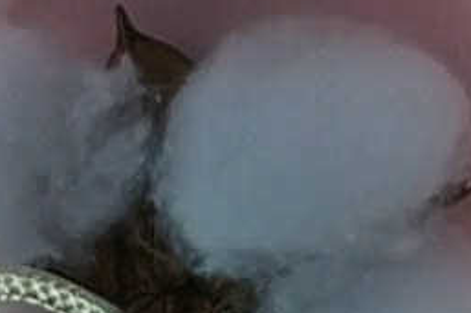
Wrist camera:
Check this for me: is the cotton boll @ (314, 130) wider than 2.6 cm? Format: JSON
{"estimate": true}
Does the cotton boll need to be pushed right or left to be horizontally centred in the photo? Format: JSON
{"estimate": "left"}
